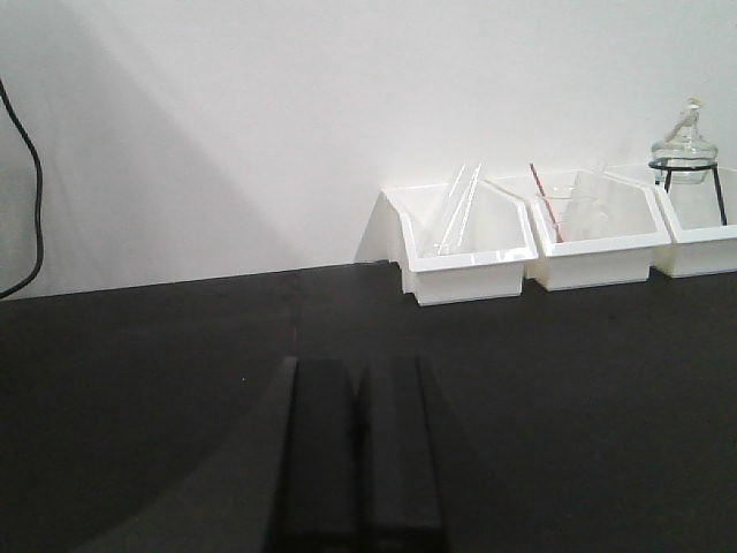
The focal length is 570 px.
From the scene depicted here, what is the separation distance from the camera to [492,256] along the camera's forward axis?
0.665 m

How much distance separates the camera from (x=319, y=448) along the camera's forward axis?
8.8 centimetres

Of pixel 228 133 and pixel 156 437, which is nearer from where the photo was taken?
pixel 156 437

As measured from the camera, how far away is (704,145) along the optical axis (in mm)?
736

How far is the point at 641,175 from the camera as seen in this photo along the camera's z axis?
85.5 cm

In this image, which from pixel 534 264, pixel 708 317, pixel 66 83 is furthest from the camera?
pixel 66 83

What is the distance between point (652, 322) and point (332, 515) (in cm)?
61.1

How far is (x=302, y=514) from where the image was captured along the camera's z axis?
0.076 m

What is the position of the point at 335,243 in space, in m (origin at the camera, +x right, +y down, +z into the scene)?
(-0.032, -0.010, 0.876)

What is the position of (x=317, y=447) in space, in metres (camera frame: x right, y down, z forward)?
(-0.006, 0.031, 0.088)

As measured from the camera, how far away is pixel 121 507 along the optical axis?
0.393 meters

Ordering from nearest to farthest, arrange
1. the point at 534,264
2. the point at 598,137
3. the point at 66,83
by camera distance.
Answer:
the point at 534,264
the point at 66,83
the point at 598,137

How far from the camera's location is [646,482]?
1.227ft

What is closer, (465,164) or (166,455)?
(166,455)

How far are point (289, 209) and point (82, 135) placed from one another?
0.304 meters

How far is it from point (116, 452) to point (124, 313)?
32.8cm

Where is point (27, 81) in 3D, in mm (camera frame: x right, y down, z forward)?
(-444, -228, 772)

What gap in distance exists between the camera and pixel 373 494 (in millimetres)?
77

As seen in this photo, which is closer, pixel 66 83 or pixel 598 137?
pixel 66 83

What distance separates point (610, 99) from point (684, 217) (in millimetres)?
202

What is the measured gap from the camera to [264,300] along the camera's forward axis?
0.758 metres

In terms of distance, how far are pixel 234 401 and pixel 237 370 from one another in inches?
2.38

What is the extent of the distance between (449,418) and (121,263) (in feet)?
2.751
